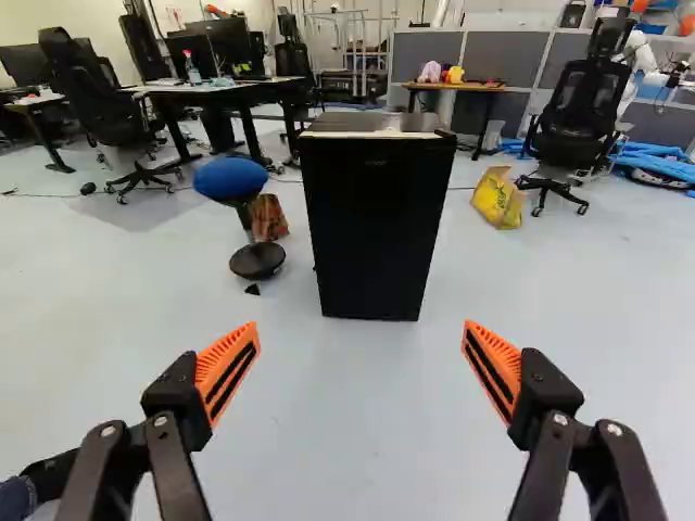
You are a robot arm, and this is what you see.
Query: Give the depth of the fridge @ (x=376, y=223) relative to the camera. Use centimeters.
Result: Relative to the camera, the fridge @ (x=376, y=223) sits at a depth of 88.3 cm.
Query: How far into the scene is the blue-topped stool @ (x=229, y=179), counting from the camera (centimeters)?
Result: The camera is separated from the blue-topped stool @ (x=229, y=179) by 105.8 cm.
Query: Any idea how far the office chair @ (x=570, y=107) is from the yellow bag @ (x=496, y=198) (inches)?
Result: The vector from the office chair @ (x=570, y=107) to the yellow bag @ (x=496, y=198) has a length of 26.9 in.
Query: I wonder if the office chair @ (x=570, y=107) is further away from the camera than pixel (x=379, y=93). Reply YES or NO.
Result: NO
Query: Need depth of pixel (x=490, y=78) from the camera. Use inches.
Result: The range from the camera to pixel (x=490, y=78) is 111.6 in.
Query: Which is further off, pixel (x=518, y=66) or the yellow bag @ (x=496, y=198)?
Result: In this photo, of pixel (x=518, y=66) and the yellow bag @ (x=496, y=198), the more distant one is pixel (x=518, y=66).
